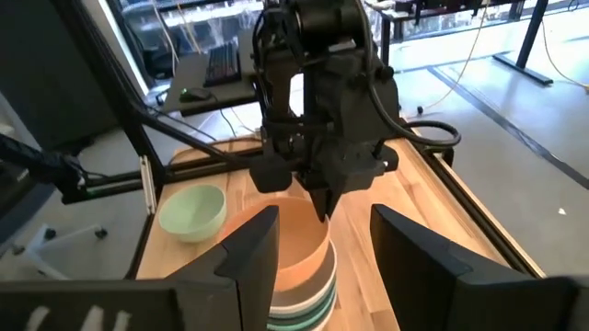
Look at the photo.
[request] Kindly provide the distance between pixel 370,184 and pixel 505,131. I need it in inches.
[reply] Somewhere around 99.5 inches.
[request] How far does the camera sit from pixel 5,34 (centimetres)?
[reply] The camera is 229.0 centimetres from pixel 5,34.
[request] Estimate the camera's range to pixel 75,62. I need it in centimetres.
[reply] Pixel 75,62 sits about 256.1 centimetres away.
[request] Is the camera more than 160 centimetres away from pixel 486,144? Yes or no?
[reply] yes
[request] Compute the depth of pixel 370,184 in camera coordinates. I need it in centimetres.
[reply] Depth: 33.0 centimetres.
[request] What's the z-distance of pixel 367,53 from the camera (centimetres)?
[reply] I'd say 27.4 centimetres.
